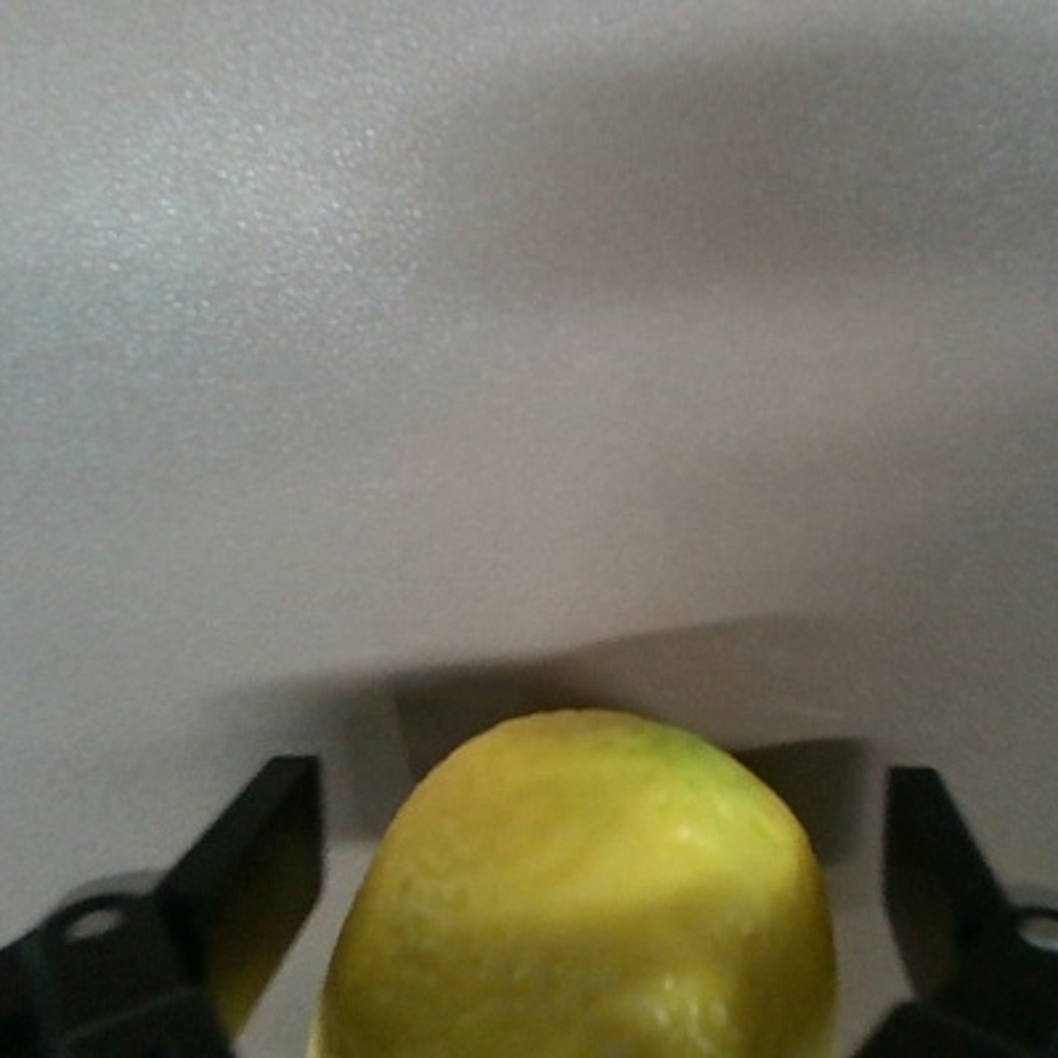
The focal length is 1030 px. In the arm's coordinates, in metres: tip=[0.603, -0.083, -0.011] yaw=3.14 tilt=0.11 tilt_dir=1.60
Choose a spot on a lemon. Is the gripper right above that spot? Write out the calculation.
Lemon: pixel (582, 929)
Spot straight below the gripper: (604, 821)
Error right in the image ≈ 0.002 m
Error up in the image ≈ 0.025 m (measured in the arm's xy plane; from this camera angle, the point appears below the landing spot)
Image right, in the arm's axes = (cos(yaw), sin(yaw)) = (cos(3.14), sin(3.14)) = (-1.000, 0.002)
Image up, in the arm's axes = (-sin(yaw), cos(yaw)) = (-0.002, -1.000)
Move = error right * image right + error up * image up = 0.002 * (-1.000, 0.002) + 0.025 * (-0.002, -1.000) = (-0.002, -0.025) m
Target = tip + move = (0.603, -0.083) + (-0.002, -0.025) = (0.601, -0.108) m
Length of the move = sqrt((-0.002)^2 + (-0.025)^2) = 0.025 m
Lined up (within 0.02 m)? 0.025 >= 0.02, so no
